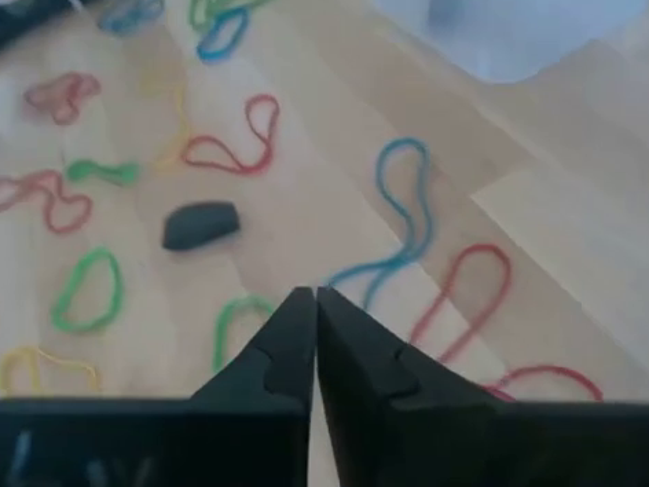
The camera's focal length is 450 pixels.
In the real world, how wide is the small black block at (201, 222)? (in cm) Just the number.
=> 2.8
Along the viewing direction, how far away is the red strip at (241, 169)? (in cm) Just the number.
=> 32.8
What's the depth to the small black block at (201, 222)? (in cm) Just the number.
=> 29.1
I'd like the real length of the small black block at (201, 222), please. (in cm) Just the number.
=> 5.0
